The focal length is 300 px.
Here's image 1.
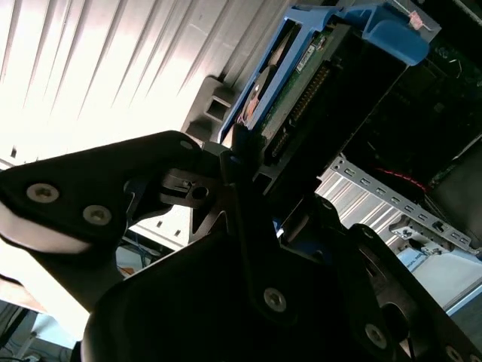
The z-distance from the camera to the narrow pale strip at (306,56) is 13 cm.
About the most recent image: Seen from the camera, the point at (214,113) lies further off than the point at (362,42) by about 32 cm.
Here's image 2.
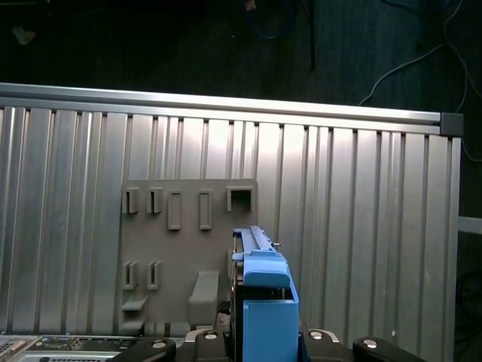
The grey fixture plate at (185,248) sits 45 cm from the camera.
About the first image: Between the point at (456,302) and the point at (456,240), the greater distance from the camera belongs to the point at (456,302).
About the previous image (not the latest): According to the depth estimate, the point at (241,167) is 12 cm from the camera.
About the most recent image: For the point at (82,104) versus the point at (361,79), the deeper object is the point at (361,79).
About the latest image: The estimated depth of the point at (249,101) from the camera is 47 cm.
